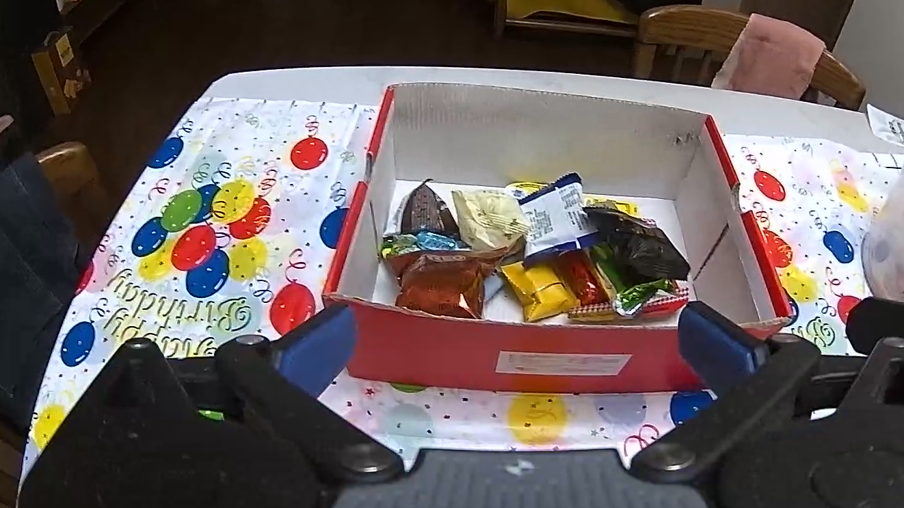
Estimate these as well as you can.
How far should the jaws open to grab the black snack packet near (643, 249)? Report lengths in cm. approx. 3.4 centimeters
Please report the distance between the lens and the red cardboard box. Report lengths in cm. approx. 46.4 centimeters
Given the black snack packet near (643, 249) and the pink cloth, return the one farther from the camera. the pink cloth
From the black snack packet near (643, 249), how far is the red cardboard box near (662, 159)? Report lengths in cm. approx. 16.0 centimeters
